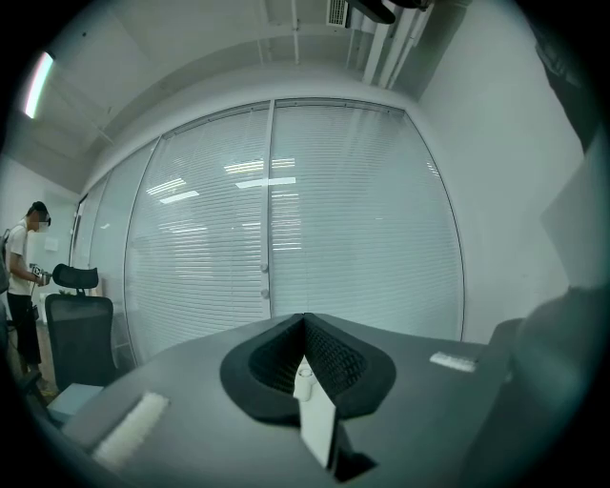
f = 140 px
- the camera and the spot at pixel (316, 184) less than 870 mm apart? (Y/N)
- Y
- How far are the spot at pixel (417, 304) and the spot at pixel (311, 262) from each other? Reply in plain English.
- It comes to 565 mm.
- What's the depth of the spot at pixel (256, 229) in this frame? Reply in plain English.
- The camera is 621 mm from the spot at pixel (256, 229).
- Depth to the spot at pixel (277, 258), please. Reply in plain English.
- About 610 mm from the camera.
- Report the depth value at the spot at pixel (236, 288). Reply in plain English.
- It's 576 mm away.
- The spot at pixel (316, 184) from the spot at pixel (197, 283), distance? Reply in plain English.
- Around 754 mm.
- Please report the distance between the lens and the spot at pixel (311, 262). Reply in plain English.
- I'd estimate 606 mm.
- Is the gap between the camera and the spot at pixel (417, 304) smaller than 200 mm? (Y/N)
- N
